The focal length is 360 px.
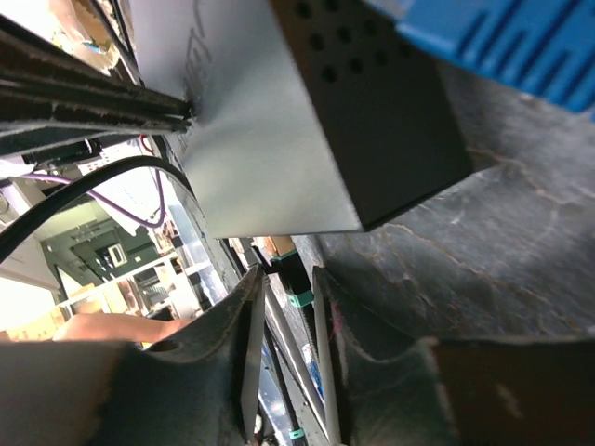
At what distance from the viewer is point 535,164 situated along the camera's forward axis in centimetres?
5.3

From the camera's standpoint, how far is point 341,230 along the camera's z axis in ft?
0.201

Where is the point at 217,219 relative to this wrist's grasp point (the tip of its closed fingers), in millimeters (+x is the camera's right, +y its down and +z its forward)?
(-34, -23, 17)

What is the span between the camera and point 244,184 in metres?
0.101

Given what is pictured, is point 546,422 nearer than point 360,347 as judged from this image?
Yes

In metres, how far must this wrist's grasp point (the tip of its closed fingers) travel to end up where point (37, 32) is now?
0.380

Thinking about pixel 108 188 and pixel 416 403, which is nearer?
pixel 416 403

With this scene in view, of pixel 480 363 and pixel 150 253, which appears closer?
pixel 480 363

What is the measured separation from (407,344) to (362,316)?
0.021 meters

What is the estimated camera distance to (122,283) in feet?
11.526

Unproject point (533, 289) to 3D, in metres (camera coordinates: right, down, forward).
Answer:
(0.041, 0.011, 0.063)

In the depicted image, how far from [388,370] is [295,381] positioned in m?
0.303

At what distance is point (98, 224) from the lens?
5030mm

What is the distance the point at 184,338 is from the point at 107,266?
17.102ft

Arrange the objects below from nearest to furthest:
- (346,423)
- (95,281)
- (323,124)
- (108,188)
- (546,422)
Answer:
(546,422) < (323,124) < (346,423) < (108,188) < (95,281)

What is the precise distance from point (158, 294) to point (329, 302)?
3716mm

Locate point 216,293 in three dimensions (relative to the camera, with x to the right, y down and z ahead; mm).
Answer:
(-139, 121, 635)

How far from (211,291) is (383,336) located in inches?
27.59

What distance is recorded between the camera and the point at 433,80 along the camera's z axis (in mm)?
61

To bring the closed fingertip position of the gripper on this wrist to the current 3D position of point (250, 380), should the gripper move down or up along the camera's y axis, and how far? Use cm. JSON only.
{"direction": "down", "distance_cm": 2.2}

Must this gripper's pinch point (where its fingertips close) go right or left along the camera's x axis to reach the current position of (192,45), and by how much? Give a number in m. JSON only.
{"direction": "left", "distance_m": 0.024}

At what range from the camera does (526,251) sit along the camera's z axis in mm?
61

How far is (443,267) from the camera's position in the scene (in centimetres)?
8.2

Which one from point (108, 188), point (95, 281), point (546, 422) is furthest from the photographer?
point (95, 281)

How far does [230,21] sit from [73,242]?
563.7 cm

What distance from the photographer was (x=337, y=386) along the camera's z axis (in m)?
0.086

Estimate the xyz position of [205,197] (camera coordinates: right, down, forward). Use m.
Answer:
(-0.042, -0.012, 0.169)
